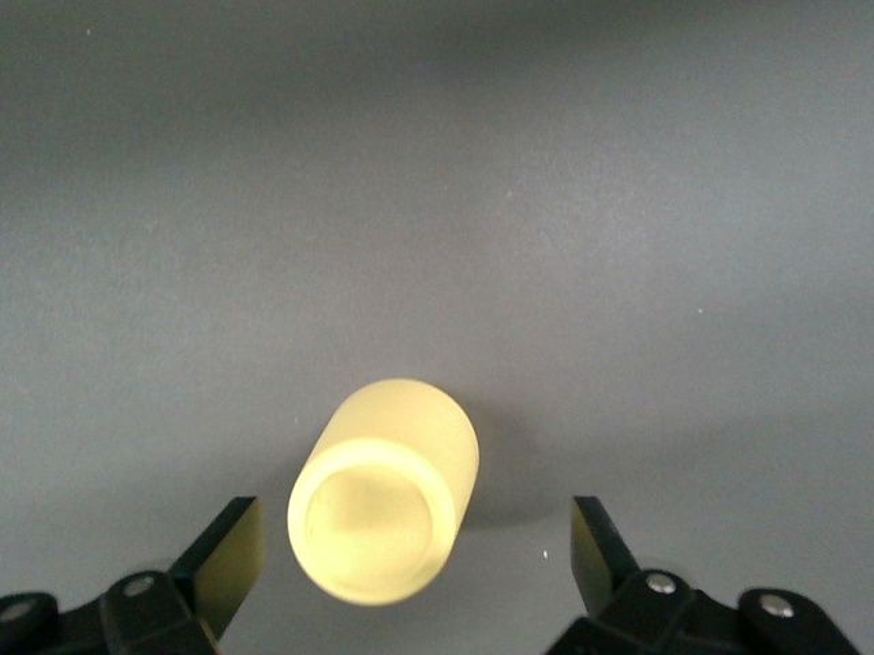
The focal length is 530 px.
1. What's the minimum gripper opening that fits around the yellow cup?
56 mm.
